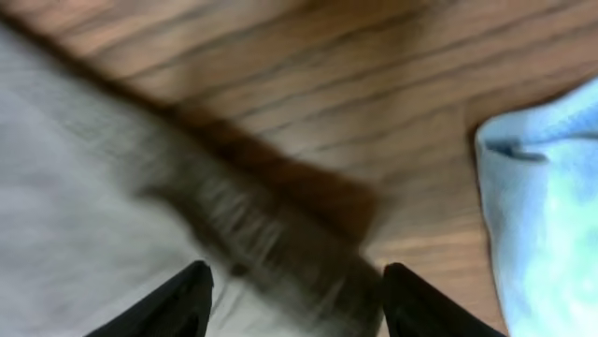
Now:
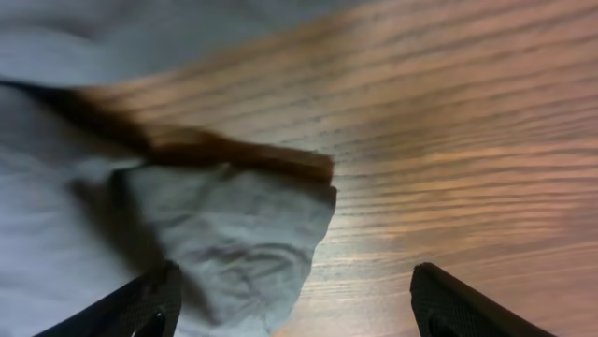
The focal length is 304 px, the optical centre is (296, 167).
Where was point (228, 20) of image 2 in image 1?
out of view
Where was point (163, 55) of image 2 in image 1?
out of view
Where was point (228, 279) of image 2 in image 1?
out of view
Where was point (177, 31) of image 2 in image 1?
out of view
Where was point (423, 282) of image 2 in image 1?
on the gripper
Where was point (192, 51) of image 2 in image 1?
out of view
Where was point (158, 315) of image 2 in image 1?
on the gripper
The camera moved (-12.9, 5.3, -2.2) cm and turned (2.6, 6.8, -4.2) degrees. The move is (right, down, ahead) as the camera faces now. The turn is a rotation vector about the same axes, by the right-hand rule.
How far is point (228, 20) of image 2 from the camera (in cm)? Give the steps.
Match in image 1: out of view, so can't triangulate
Depth ≈ 11.5 cm
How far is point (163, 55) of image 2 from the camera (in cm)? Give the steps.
Match in image 1: out of view, so can't triangulate
Depth ≈ 12.1 cm
